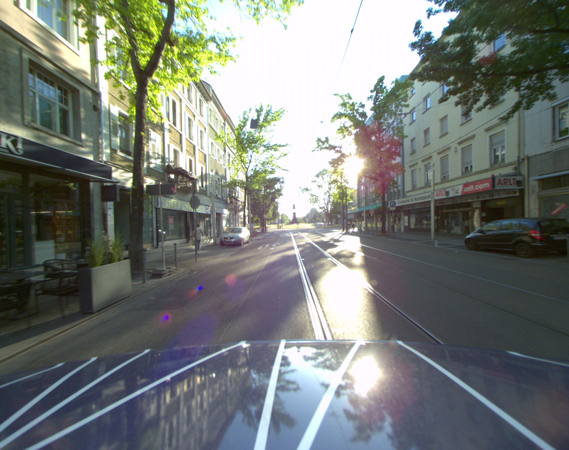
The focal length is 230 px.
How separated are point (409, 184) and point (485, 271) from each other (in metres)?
22.1

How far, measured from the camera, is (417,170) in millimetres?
25573

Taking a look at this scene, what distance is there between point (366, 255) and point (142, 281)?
9.72m

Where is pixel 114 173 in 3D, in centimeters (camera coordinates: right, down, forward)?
(-841, -252, 1118)

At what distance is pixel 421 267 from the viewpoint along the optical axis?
841 cm

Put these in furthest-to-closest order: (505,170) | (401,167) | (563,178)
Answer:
(401,167)
(505,170)
(563,178)

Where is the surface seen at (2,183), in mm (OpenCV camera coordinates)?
(-11144, -1628, 8894)

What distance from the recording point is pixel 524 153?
44.9 ft

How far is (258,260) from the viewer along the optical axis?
10.8 meters

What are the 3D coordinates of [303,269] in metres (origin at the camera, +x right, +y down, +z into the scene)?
(0.72, 1.67, 8.49)

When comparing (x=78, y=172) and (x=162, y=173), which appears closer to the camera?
(x=78, y=172)

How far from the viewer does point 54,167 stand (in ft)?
24.4

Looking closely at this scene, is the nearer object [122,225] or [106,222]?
[106,222]

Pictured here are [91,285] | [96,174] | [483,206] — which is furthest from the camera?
[483,206]

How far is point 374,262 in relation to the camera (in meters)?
9.57

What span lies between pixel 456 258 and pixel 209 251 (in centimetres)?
1315

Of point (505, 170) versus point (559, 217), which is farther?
point (505, 170)

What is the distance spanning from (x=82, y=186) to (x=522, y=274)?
54.8ft

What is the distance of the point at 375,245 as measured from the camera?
1656 cm

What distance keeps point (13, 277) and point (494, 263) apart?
17085mm

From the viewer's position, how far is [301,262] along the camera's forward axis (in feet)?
32.6

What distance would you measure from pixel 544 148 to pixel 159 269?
20541 millimetres

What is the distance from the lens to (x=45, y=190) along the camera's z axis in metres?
10.1
